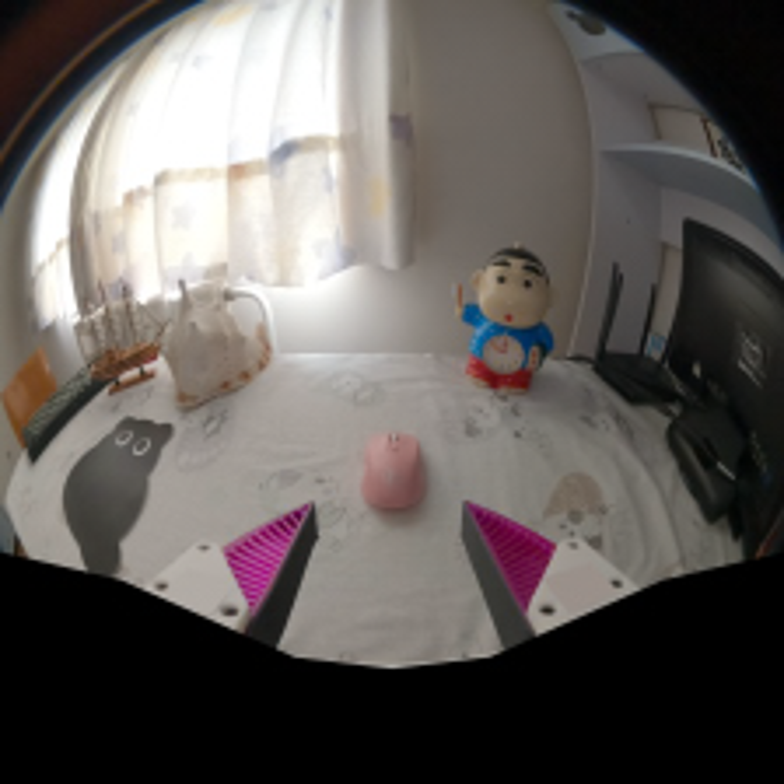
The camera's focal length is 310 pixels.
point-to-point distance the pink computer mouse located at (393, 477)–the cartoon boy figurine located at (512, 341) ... 27.4 cm
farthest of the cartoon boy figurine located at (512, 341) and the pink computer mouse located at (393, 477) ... the cartoon boy figurine
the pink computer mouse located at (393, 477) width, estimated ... 6.2 cm
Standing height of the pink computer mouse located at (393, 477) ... 3.5 cm
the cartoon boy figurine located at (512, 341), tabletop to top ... 21.0 cm
